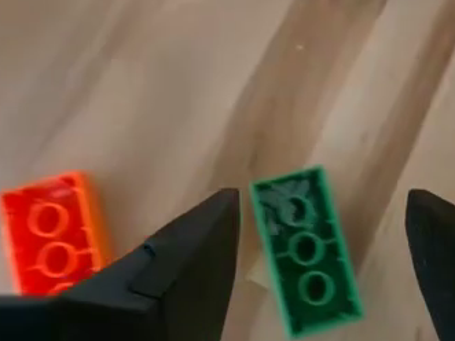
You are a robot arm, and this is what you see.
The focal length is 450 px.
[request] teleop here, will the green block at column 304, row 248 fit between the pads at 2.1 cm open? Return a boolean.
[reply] False
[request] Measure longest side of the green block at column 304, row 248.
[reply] 6.4 cm
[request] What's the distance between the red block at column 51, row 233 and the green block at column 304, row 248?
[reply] 10.2 cm
